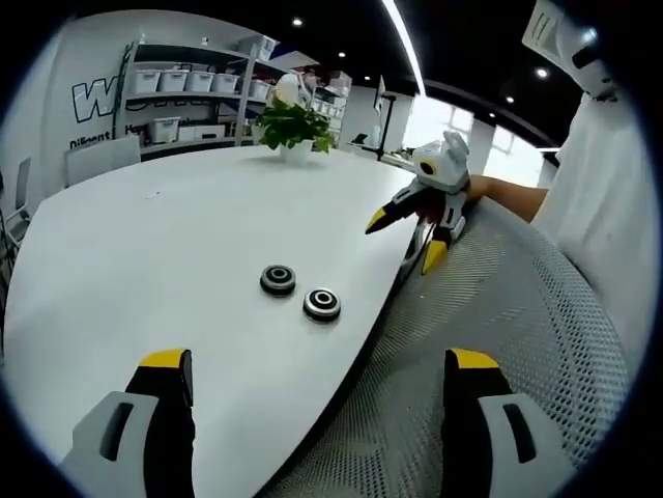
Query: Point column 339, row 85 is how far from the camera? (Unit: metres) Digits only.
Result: 3.517
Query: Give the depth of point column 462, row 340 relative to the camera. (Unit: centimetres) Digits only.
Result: 14.3
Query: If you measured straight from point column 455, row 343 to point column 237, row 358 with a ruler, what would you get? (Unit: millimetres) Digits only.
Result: 192
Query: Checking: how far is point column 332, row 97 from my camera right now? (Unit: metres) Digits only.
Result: 3.816
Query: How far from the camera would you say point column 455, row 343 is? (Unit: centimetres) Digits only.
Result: 14.7
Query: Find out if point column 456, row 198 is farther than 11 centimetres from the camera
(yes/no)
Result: yes
